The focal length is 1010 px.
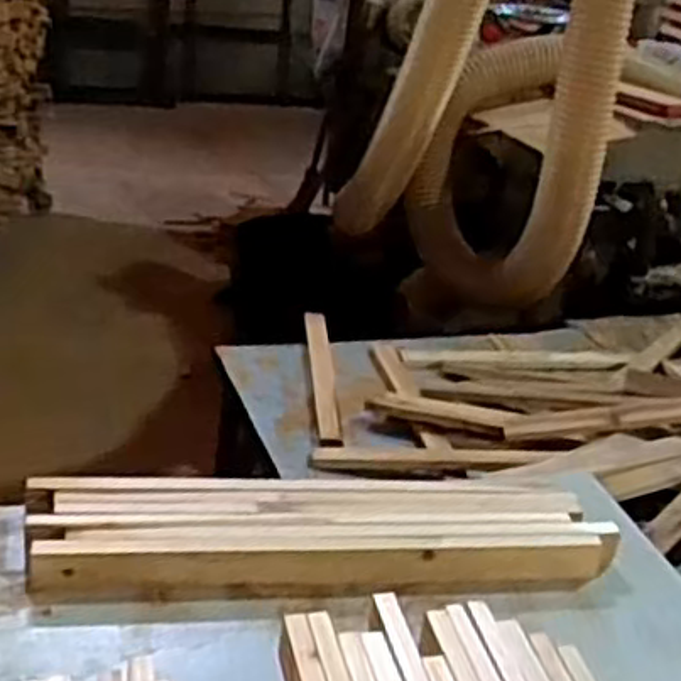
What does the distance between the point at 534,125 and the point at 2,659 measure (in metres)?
1.53

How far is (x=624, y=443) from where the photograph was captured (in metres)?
1.45

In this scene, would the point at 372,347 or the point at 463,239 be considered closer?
the point at 372,347

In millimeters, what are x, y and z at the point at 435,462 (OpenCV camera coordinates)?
(145, 185, 1551)

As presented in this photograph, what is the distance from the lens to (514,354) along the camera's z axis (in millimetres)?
1973

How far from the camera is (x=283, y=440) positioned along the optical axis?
1.57 meters

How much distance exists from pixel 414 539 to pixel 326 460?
2.194 feet

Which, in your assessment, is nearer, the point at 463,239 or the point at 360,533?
the point at 360,533

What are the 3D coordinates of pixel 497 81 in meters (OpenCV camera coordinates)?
(0.362, -0.594, 2.290)

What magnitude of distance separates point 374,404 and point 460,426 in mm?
150

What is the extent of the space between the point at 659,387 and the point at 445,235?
70.6 cm

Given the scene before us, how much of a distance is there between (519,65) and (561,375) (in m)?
0.84

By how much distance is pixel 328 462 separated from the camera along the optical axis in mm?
1568

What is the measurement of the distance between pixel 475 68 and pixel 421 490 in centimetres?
150.2

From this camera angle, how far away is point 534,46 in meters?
2.40

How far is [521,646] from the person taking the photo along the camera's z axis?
74.0 cm

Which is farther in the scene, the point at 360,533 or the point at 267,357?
the point at 267,357

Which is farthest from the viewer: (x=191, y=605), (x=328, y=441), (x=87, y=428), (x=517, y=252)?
(x=87, y=428)

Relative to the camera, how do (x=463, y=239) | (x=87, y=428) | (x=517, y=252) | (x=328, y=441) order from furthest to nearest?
(x=87, y=428)
(x=463, y=239)
(x=517, y=252)
(x=328, y=441)

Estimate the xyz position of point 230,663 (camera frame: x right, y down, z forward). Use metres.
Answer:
(-0.084, 0.247, 0.793)

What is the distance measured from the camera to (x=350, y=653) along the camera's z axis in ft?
2.34

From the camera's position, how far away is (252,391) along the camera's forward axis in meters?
1.69

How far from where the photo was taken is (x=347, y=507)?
36.85 inches
